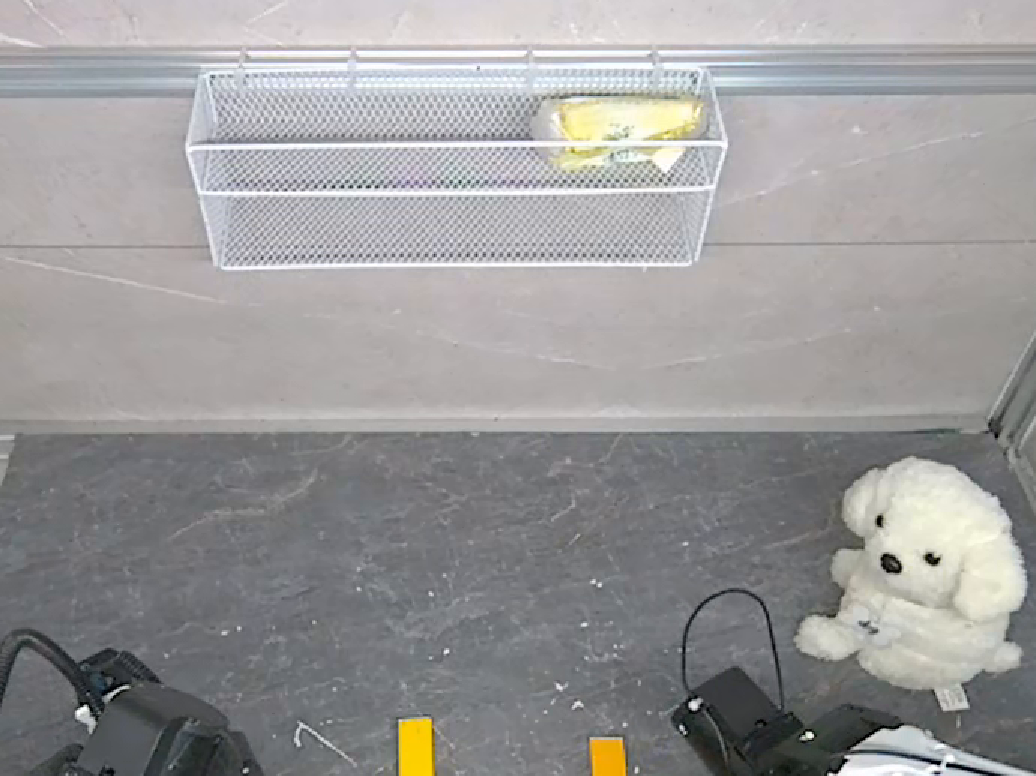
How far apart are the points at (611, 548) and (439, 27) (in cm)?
52.3
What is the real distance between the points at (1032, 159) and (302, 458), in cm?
77.7
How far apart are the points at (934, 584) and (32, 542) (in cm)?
86.4
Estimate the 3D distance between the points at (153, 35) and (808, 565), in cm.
79.0
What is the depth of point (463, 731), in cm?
99.2
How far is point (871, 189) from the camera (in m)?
1.04
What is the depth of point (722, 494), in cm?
117.2
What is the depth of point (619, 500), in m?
1.17
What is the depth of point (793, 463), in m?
1.21
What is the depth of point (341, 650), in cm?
104.8
